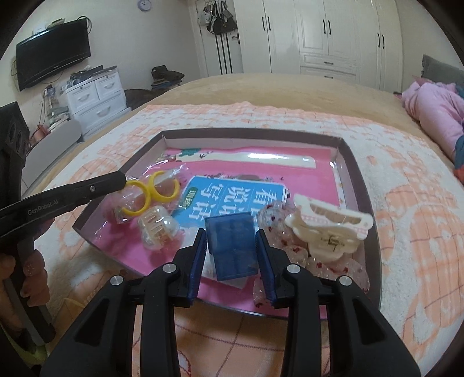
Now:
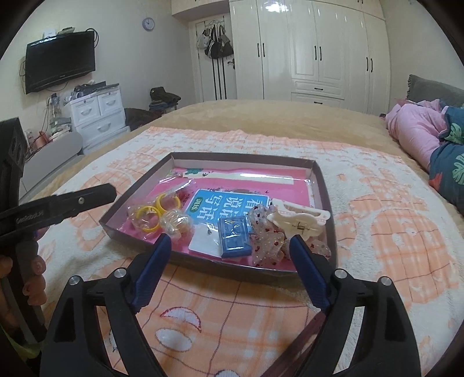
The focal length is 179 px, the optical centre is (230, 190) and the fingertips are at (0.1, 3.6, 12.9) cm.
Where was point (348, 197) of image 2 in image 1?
[382, 189]
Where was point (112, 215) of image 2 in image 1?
[88, 217]
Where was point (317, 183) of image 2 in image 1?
[347, 168]
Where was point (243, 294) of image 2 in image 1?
[246, 334]
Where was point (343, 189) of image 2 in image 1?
[376, 177]
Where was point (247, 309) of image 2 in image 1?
[251, 353]
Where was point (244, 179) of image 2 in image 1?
[252, 162]
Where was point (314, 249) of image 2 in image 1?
[348, 274]
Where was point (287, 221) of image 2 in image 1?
[313, 229]
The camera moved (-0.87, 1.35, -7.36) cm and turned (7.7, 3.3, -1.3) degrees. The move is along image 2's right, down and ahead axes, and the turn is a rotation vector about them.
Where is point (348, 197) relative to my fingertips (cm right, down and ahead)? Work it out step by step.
Match in image 1: (382, 189)
Lens distortion: too large to triangulate
Depth ~ 25.6 cm
Right of the camera ~ 20.1 cm
Down from the camera ~ 1.2 cm
Offset = (right, down, depth) - fingertips = (20.1, 1.2, 25.6) - (0.1, 3.6, 12.9) = (20.0, -2.4, 12.7) cm
If I closed now, would that point be between the fingertips? no
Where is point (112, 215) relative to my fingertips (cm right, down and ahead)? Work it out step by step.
Match in image 1: (88, 217)
Lens distortion: too large to triangulate
Depth ~ 22.9 cm
Right of the camera ~ -18.1 cm
Down from the camera ~ 3.8 cm
Offset = (right, down, depth) - fingertips = (-18.1, 3.8, 22.9) - (0.1, 3.6, 12.9) = (-18.2, 0.2, 10.0) cm
If I closed now, would that point be between the fingertips? no
